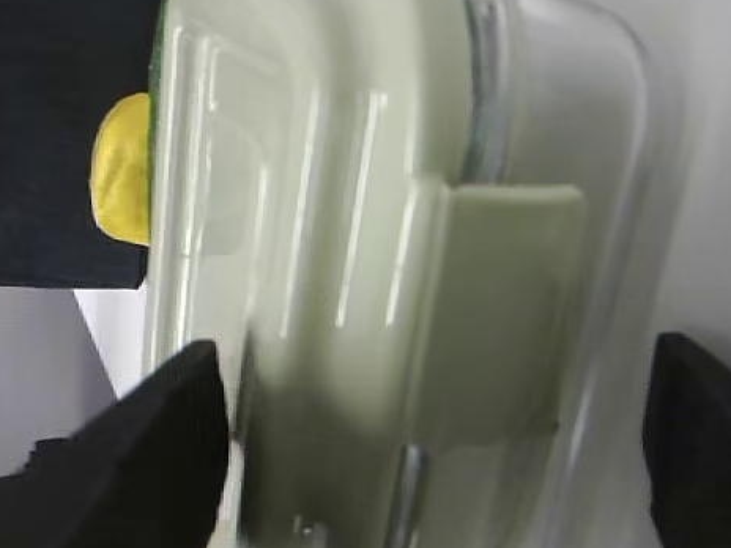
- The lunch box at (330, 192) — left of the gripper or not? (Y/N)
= Y
